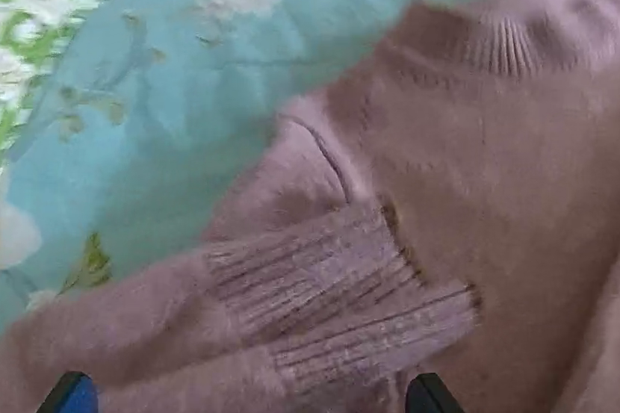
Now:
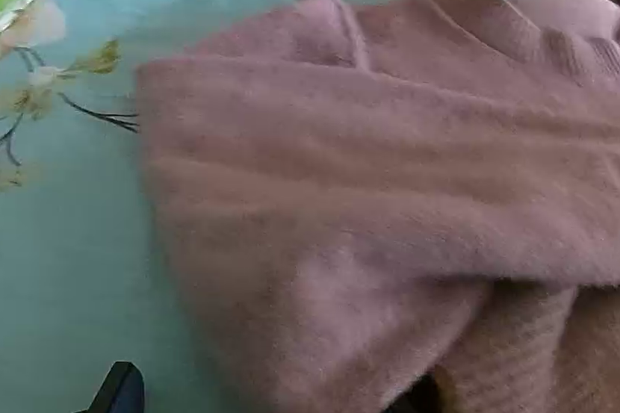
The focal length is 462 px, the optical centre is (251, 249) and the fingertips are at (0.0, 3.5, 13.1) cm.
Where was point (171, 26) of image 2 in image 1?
[142, 192]
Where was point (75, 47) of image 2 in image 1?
[57, 255]
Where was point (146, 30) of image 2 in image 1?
[119, 209]
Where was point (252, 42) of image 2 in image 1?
[230, 220]
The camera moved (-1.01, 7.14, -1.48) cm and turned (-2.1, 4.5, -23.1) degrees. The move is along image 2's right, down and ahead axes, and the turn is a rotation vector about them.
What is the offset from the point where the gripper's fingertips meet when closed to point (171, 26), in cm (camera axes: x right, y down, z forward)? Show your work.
Match in image 1: (142, 192)
Lens distortion: too large to triangulate
Depth by eye ≈ 24.6 cm
Right of the camera ≈ -4.7 cm
Down from the camera ≈ -13.1 cm
Offset = (right, down, depth) - fingertips = (-4.7, -13.1, 24.6) - (0.0, 3.5, 13.1) = (-4.7, -16.6, 11.5) cm
Is that point where the fingertips would close? no
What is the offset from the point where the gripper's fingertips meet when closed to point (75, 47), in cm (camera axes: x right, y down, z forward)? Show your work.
Match in image 1: (57, 255)
Lens distortion: too large to triangulate
Depth by eye ≈ 24.5 cm
Right of the camera ≈ -10.6 cm
Down from the camera ≈ -12.2 cm
Offset = (right, down, depth) - fingertips = (-10.6, -12.2, 24.5) - (0.0, 3.5, 13.1) = (-10.6, -15.7, 11.4) cm
Is that point where the fingertips would close? no
